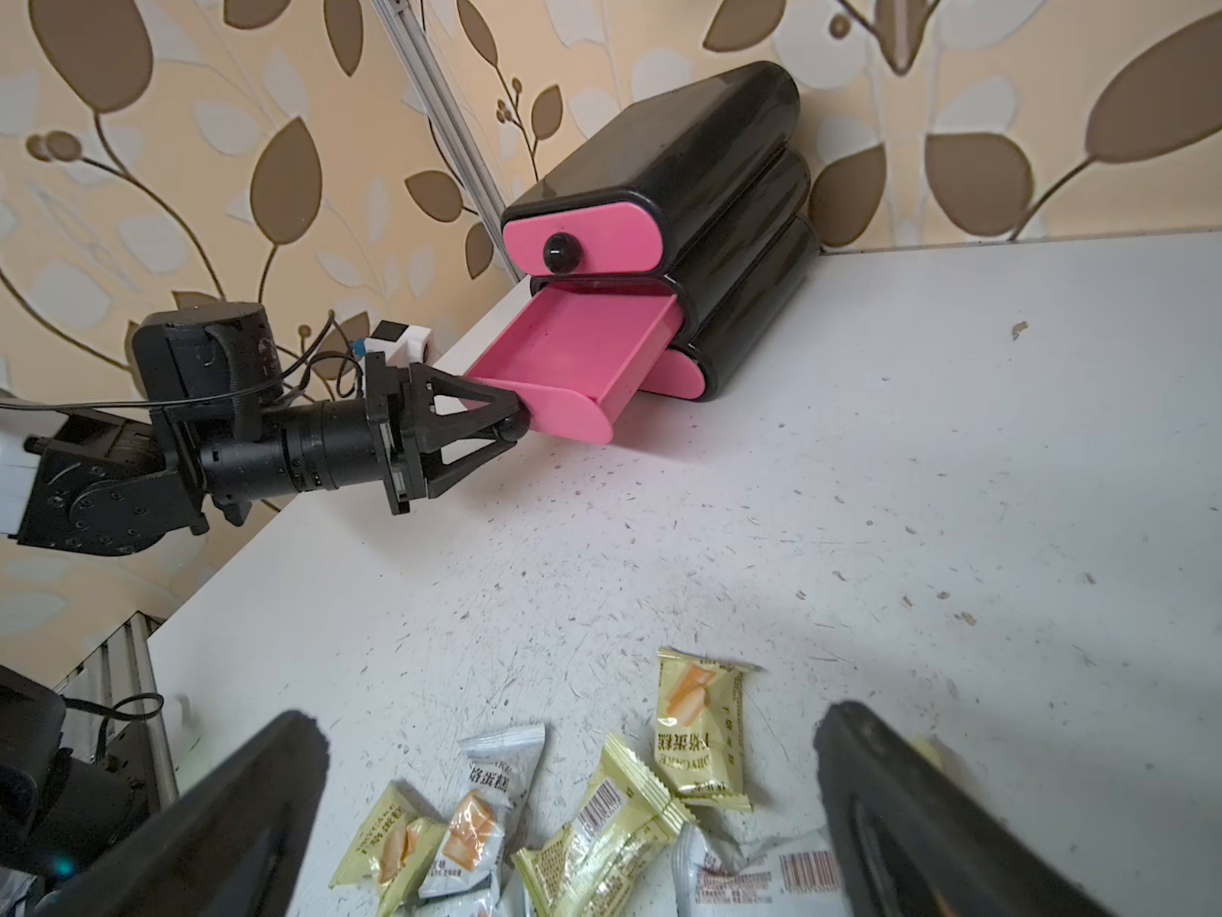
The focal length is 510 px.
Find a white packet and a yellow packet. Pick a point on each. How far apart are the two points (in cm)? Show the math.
White packet: pixel (499, 756), depth ≈ 31.4 cm
Yellow packet: pixel (698, 704), depth ≈ 26.5 cm
Difference in the image plane ≈ 12.0 cm
Depth difference = 31.4 − 26.5 = 4.9 cm
Total distance = √(difference in the image plane² + depth difference²) = √(12.0² + 4.9²) = 13.0 cm
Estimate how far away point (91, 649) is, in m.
0.63
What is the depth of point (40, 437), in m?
0.29
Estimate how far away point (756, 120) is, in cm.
41.3
